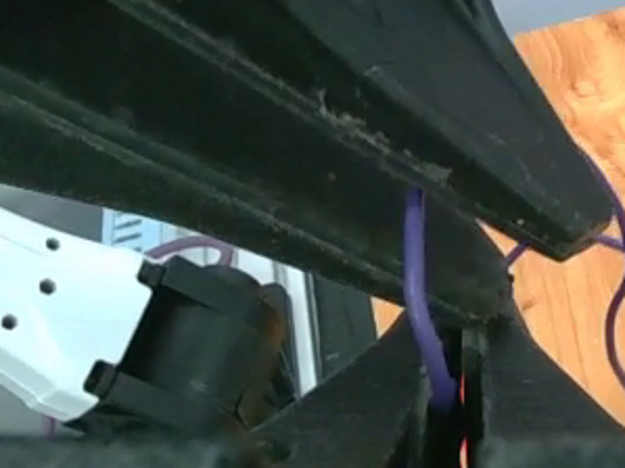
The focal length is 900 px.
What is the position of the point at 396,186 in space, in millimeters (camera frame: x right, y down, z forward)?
(10, -5, 102)

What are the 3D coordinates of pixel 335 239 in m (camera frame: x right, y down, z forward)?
(0.003, 0.000, 0.099)

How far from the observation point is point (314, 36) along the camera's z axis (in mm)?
82

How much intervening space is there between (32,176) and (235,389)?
0.304 metres

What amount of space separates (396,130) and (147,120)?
0.024 metres

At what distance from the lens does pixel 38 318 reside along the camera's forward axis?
0.370 meters

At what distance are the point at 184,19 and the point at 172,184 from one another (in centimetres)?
1.8

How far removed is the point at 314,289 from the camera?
1.902ft

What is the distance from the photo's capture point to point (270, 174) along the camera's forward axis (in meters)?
0.096

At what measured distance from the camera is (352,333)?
0.548m

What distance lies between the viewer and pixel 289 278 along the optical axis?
0.577 meters

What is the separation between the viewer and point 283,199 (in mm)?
97

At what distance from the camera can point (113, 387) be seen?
37.2cm

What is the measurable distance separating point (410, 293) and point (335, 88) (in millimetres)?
27

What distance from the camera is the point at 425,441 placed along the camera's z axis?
81mm

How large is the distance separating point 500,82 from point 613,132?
49.3 centimetres

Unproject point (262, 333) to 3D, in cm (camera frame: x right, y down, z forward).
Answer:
(-1.9, 4.3, 40.9)
